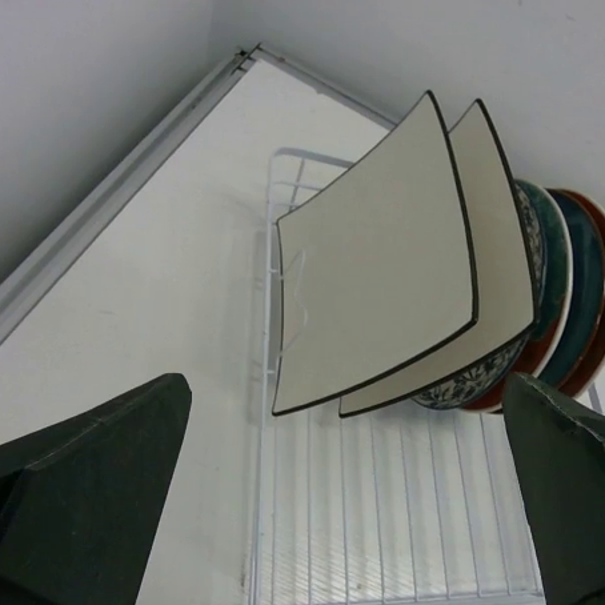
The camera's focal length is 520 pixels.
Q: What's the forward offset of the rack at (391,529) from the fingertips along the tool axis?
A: About 69 millimeters.
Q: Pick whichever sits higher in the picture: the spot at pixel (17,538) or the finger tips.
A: The finger tips.
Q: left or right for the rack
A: Right.
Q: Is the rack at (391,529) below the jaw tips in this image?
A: Yes.
